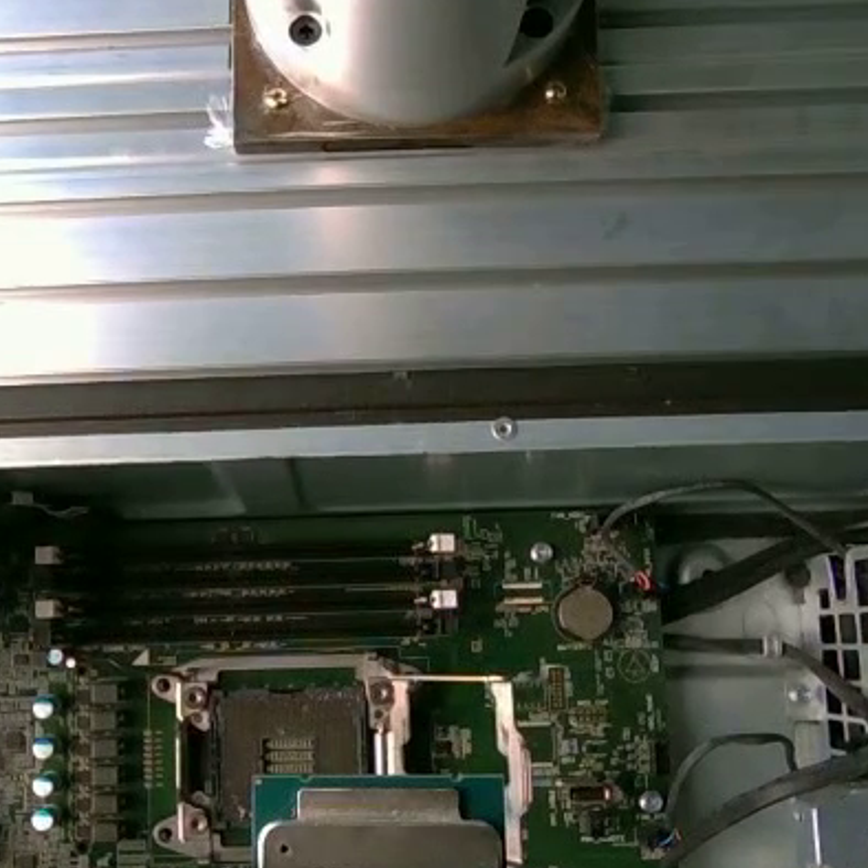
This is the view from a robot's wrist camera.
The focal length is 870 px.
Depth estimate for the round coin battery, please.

12.9 inches

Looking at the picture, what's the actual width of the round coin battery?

0.8 inches

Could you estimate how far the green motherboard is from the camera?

12.8 inches

